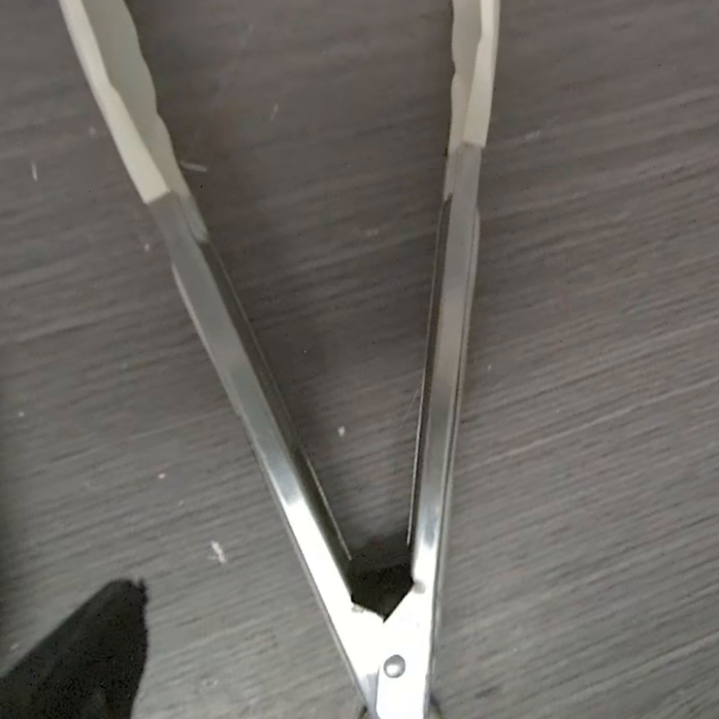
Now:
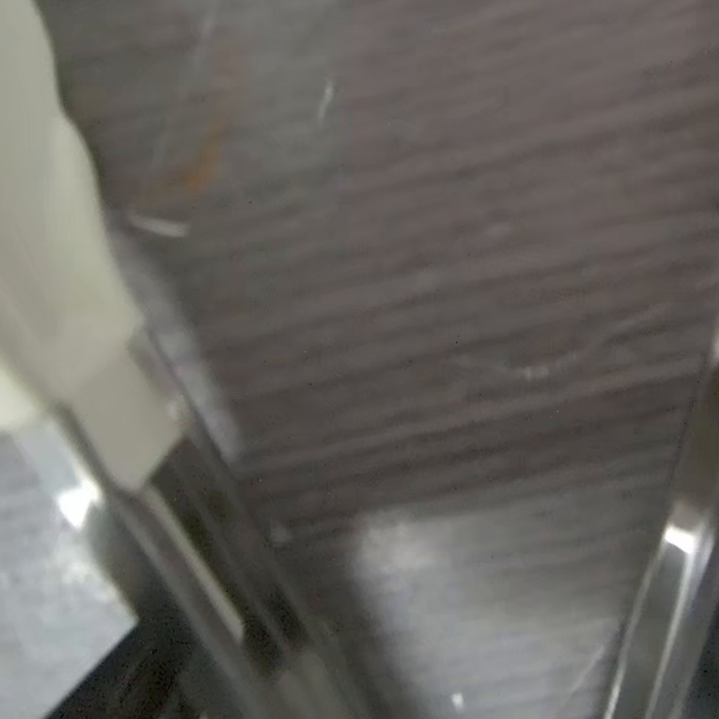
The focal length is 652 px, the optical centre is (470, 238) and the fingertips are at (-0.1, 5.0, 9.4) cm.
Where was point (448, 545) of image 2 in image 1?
[333, 330]
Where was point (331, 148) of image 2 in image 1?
[275, 132]
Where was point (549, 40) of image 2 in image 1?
[369, 87]
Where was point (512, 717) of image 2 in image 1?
[373, 441]
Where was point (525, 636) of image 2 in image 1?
[376, 384]
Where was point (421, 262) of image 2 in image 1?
[314, 181]
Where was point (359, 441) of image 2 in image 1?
[286, 271]
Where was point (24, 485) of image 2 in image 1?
[103, 306]
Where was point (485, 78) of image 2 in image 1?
[342, 102]
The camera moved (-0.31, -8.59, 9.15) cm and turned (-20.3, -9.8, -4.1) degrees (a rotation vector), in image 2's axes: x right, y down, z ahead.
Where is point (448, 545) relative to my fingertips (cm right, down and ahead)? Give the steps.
Same point in image 1: (333, 330)
Lens distortion: small
With the camera's turn undone = (333, 330) rotated by (20.3, 9.8, 4.1) degrees = (449, 90)
Disparity in y = 90 - 545 = -455 px
Pixels from centre = 90 - 238 = -148 px
Depth = (focal length * move down - pixels from centre * move ahead) / disparity = (652 * (-8.59) - (-148) * 9.15) / (-455) = (-5600.68 - (-1354.2)) / (-455) = -4246.48 / (-455) = 9.3 cm
Right of the camera ~ -0.3 cm
Down from the camera ~ 4.1 cm
From the fingertips = (right, down, depth) - fingertips = (-0.3, 4.1, 9.3) - (-0.1, 5.0, 9.4) = (-0.2, -0.9, -0.1) cm
Would closing now pinch that exact spot? yes
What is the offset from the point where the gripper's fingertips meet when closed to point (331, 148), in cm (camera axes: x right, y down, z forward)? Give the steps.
Same point in image 1: (275, 132)
Lens distortion: small
With the camera's turn undone = (275, 132) rotated by (20.3, 9.8, 4.1) degrees = (392, -134)
Disparity in y = -134 - 148 = -282 px
Pixels from centre = -134 - 238 = -372 px
Depth = (focal length * move down - pixels from centre * move ahead) / disparity = (652 * (-8.59) - (-372) * 9.15) / (-282) = (-5600.68 - (-3403.8)) / (-282) = -2196.88 / (-282) = 7.8 cm
Right of the camera = (x - centre x) * depth / focal length = (331 - 470) * 7.8 / 652 = -1.7 cm
Down from the camera = (y - centre y) * depth / focal length = (148 - 238) * 7.8 / 652 = -1.1 cm
From the fingertips = (right, down, depth) - fingertips = (-1.7, -1.1, 7.8) - (-0.1, 5.0, 9.4) = (-1.6, -6.1, -1.6) cm
Would closing now pinch that exact spot? no
